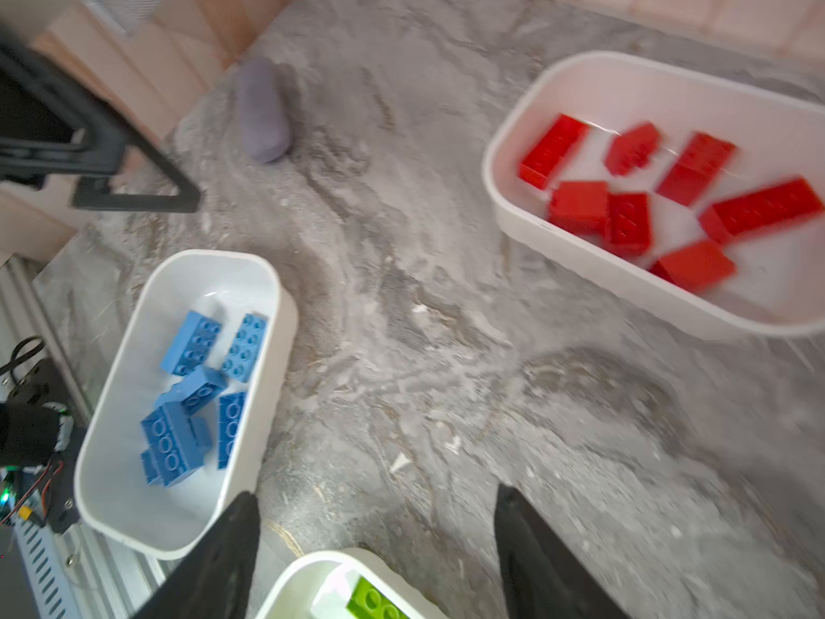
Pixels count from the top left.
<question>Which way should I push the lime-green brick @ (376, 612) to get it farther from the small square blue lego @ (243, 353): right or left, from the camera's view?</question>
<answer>Right.</answer>
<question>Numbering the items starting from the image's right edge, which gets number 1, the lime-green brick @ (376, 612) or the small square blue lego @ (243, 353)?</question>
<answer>The lime-green brick.</answer>
